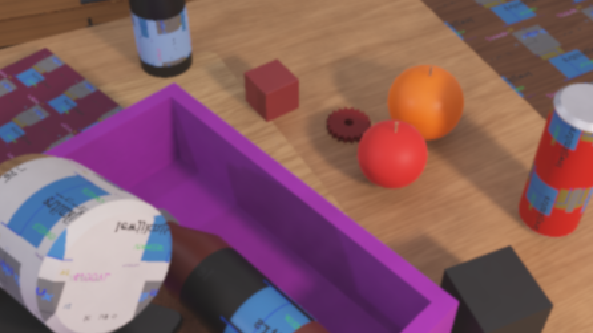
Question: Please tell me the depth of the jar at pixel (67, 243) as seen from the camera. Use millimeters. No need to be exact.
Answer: 426mm.

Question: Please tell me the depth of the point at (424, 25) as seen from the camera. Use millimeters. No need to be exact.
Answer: 815mm.

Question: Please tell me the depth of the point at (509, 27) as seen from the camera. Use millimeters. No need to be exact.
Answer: 1919mm.

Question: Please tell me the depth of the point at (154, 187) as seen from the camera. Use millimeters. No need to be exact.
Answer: 651mm.

